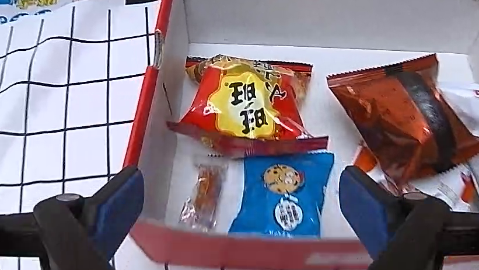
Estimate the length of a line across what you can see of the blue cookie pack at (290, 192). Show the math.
Actual span ≈ 5.7 cm
Edges: (243, 190), (324, 195)
Span in the image = √((324 − 243)² + (195 − 190)²) = 81 px
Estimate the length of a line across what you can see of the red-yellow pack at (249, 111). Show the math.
Actual span ≈ 7.0 cm
Edges: (245, 155), (255, 60)
Span in the image = √((255 − 245)² + (155 − 60)²) = 96 px
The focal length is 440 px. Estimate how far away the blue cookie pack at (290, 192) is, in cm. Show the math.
Depth = focal length × actual span ÷ span in the image = 440 × 5.7 ÷ 81 = 31.0 cm
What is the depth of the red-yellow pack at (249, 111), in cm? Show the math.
Depth = focal length × actual span ÷ span in the image = 440 × 7.0 ÷ 96 = 32.1 cm
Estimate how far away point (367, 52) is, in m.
0.395
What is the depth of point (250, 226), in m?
0.280
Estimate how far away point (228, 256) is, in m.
0.231
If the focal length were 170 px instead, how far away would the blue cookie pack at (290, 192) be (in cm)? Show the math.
Depth = focal length × actual span ÷ span in the image = 170 × 5.7 ÷ 81 = 12.0 cm
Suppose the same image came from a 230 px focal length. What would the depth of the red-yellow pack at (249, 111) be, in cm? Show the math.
Depth = focal length × actual span ÷ span in the image = 230 × 7.0 ÷ 96 = 16.8 cm
